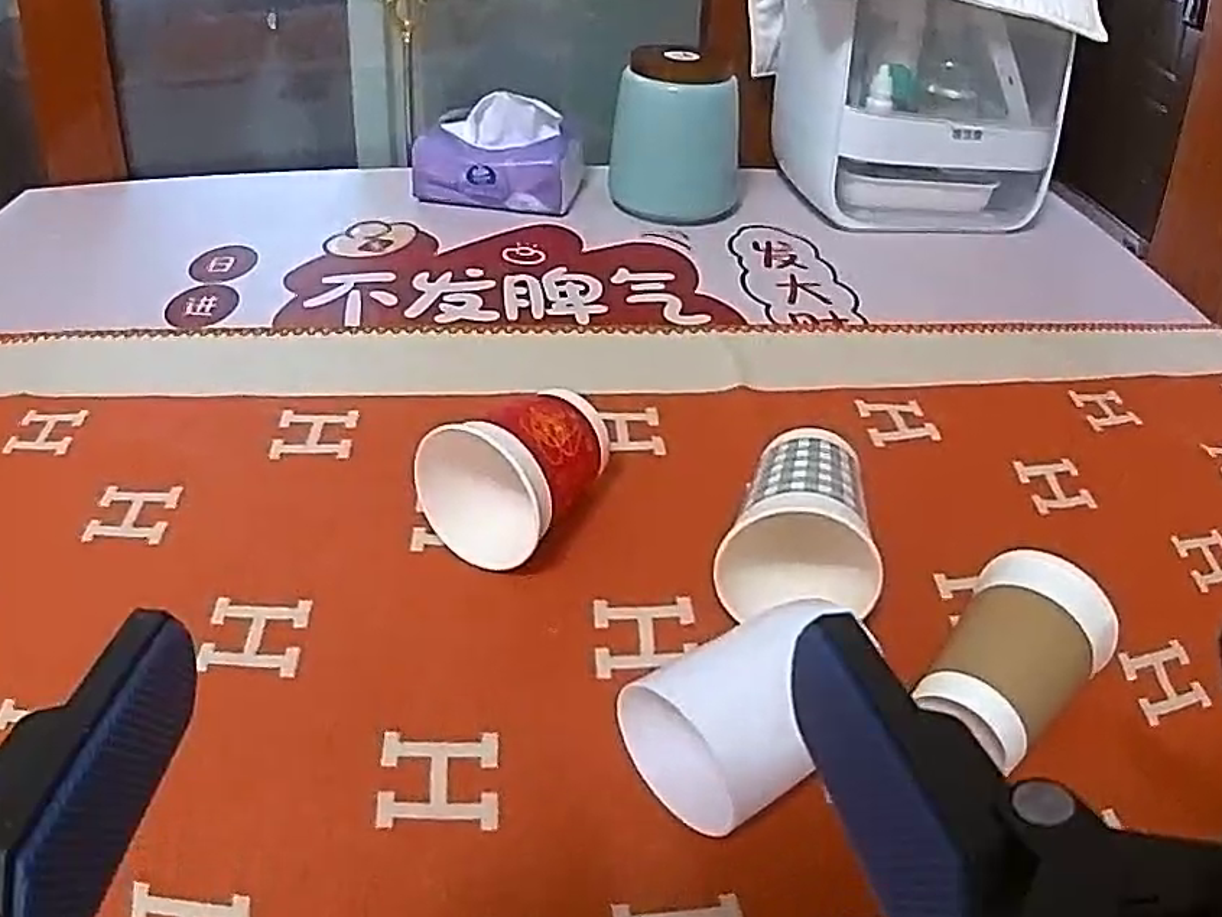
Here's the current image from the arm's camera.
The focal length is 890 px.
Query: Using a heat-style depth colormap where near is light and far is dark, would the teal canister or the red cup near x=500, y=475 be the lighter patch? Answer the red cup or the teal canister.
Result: the red cup
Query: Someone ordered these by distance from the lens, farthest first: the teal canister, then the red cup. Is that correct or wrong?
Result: correct
